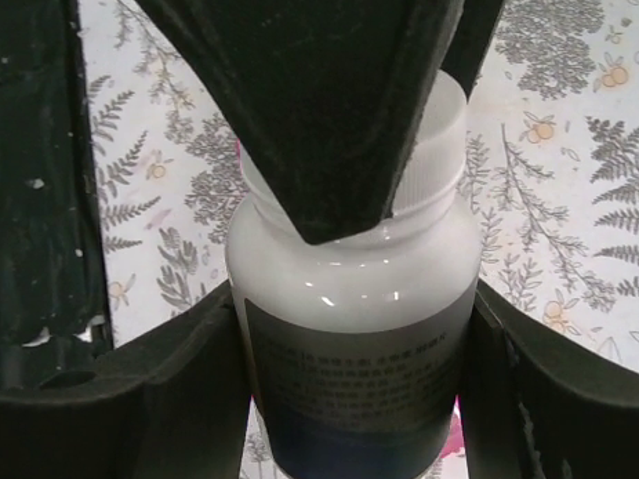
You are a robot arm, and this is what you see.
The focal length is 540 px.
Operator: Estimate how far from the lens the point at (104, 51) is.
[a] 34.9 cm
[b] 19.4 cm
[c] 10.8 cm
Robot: a
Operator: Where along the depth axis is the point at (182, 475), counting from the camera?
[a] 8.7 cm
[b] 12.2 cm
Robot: a
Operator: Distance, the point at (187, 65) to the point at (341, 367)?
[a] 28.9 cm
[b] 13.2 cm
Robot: a
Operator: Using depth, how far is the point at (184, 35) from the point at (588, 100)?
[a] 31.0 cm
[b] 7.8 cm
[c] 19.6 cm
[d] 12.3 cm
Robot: a
